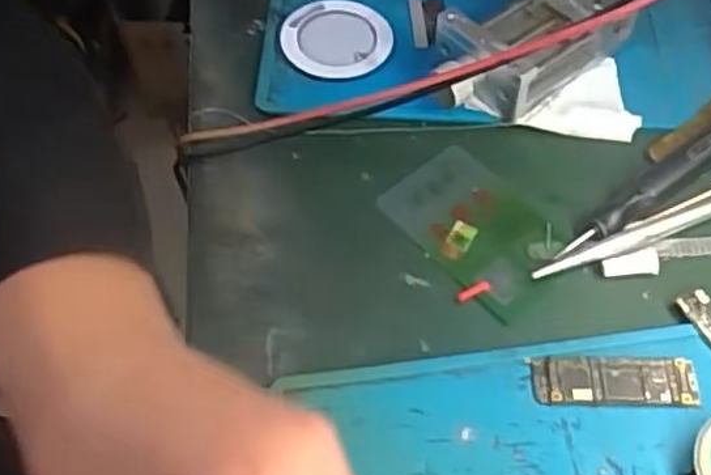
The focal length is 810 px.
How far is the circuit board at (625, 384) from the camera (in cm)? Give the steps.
Edge pixels: (531, 379), (697, 381)
True size: about 6.5 cm
Size in the image = sqrt((697 - 531)^2 + (381 - 379)^2) = 166 px
Depth = focal length * true size / size in the image = 810 * 6.5 / 166 = 31.7 cm
